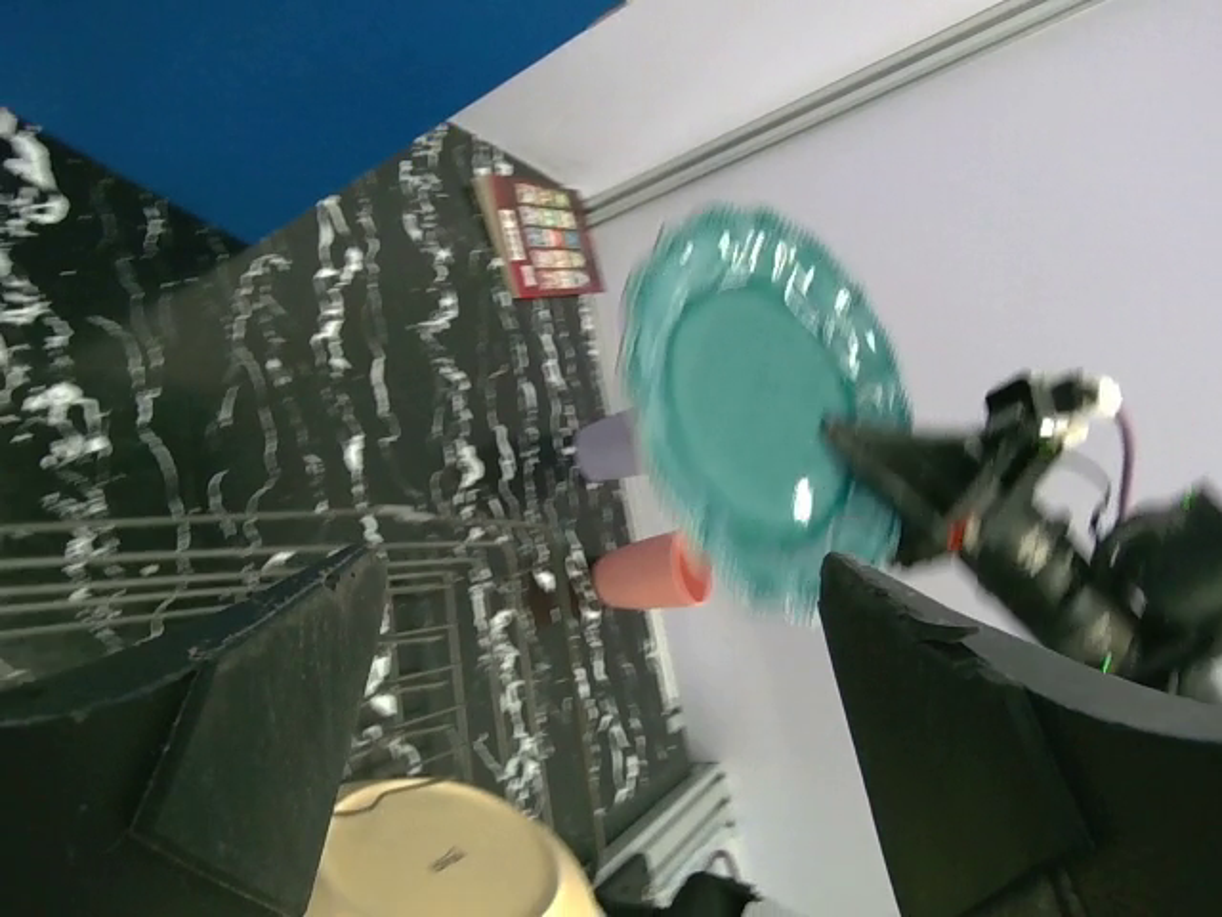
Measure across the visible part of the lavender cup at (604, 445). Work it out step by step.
True size ~ 6.7 cm
Opposite edges: (600, 418), (611, 480)
Size in pixels = sqrt((611 - 600)**2 + (480 - 418)**2) = 63 px
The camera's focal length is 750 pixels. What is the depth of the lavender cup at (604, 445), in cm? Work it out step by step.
Depth = focal length * true size / size in pixels = 750 * 6.7 / 63 = 79.8 cm
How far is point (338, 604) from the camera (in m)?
0.122
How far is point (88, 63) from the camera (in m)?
0.375
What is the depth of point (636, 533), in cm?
88.5
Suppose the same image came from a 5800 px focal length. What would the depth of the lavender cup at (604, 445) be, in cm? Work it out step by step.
Depth = focal length * true size / size in pixels = 5800 * 6.7 / 63 = 616.8 cm
